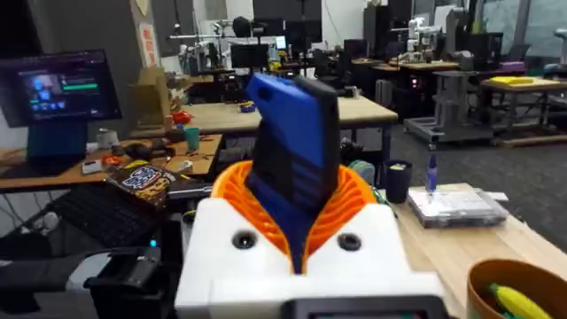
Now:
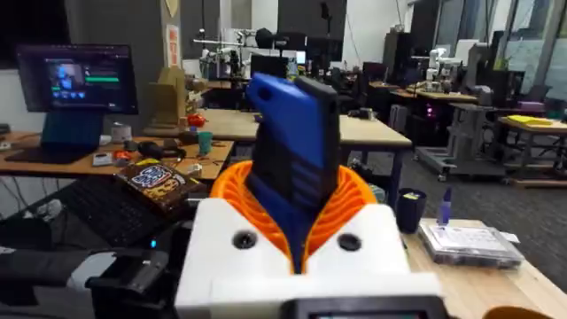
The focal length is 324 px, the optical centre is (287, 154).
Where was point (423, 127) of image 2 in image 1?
[409, 98]
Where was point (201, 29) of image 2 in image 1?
[176, 24]
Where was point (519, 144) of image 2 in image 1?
[504, 105]
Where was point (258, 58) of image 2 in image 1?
[238, 49]
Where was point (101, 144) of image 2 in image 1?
[88, 152]
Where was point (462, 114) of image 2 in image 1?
[445, 82]
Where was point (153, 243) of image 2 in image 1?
[153, 242]
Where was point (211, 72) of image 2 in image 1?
[191, 67]
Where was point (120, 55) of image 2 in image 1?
[95, 60]
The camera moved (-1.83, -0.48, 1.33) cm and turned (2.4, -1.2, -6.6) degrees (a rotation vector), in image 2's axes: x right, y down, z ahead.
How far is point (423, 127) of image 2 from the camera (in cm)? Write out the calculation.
In image 1: (409, 98)
Lens distortion: small
Without the rotation = (409, 98) rotated by (-2.4, 1.2, 6.6) degrees = (421, 126)
Disparity in x = 421 - 423 = -2 px, too small to triangulate
Depth by eye ~ 436.7 cm
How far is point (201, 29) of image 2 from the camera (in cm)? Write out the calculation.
In image 1: (176, 24)
Lens distortion: small
Without the rotation = (176, 24) rotated by (-2.4, 1.2, 6.6) degrees = (200, 29)
Disparity in x = 200 - 201 = -1 px, too small to triangulate
Depth by eye ~ 530.8 cm
